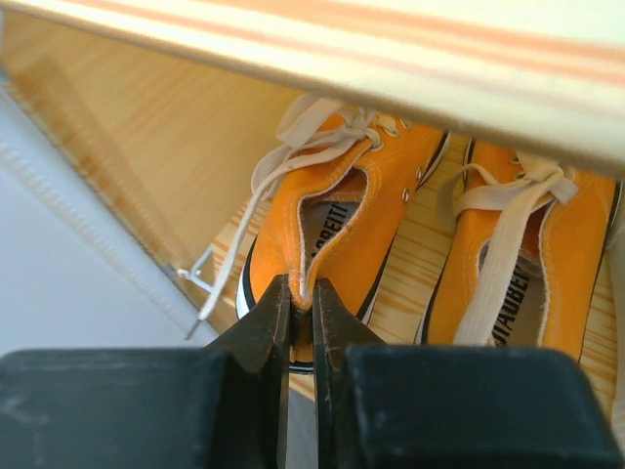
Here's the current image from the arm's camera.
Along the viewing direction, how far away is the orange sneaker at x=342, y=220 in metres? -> about 0.158 m
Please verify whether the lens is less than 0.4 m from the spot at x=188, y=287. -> yes
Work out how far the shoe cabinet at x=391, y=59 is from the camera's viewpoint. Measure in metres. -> about 0.048 m
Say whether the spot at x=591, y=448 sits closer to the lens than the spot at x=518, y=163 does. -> yes
